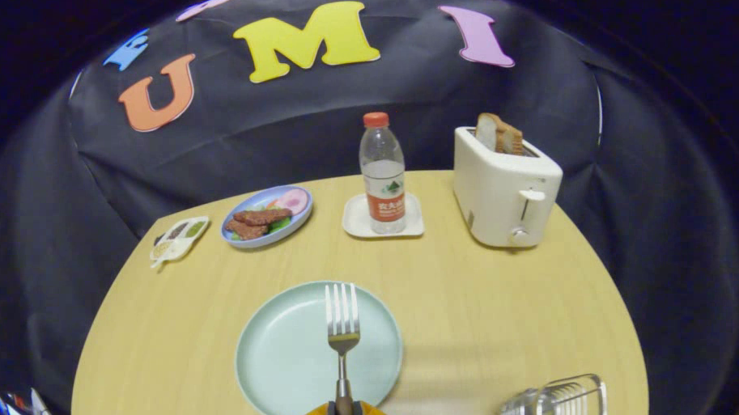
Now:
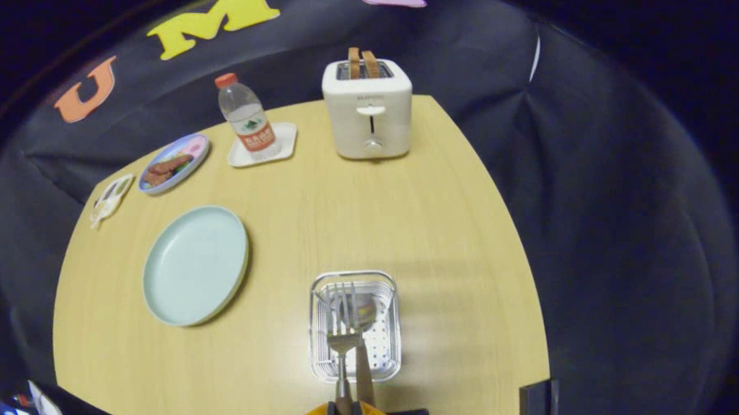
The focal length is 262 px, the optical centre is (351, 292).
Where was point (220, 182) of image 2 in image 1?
[336, 251]
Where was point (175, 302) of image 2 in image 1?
[276, 389]
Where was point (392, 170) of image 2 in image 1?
[529, 263]
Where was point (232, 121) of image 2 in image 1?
[370, 177]
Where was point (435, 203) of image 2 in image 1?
[569, 298]
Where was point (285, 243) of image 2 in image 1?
[438, 339]
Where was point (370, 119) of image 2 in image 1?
[525, 204]
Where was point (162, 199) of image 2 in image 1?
[254, 256]
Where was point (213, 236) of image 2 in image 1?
[344, 320]
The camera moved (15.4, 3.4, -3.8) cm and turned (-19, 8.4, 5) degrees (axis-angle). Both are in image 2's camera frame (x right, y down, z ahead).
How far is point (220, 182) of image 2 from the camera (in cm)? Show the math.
In image 1: (336, 251)
Lens distortion: too large to triangulate
Estimated depth ≈ 41.0 cm
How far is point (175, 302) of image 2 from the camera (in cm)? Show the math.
In image 1: (276, 389)
Lens distortion: too large to triangulate
Estimated depth ≈ 33.7 cm
